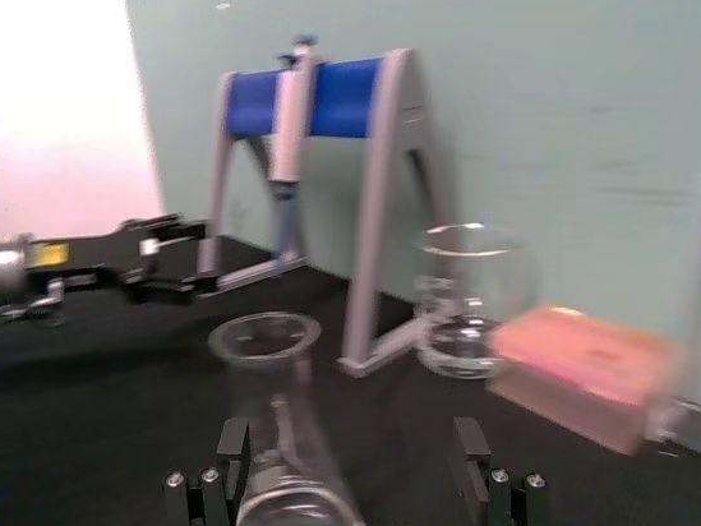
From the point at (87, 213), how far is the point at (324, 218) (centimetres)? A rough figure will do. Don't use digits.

Sixty-three centimetres

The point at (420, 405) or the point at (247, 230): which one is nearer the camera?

The point at (420, 405)

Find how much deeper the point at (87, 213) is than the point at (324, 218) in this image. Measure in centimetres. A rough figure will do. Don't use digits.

Thirty-five centimetres

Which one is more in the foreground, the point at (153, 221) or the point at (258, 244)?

The point at (153, 221)

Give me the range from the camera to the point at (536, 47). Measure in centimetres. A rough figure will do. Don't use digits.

Forty-two centimetres

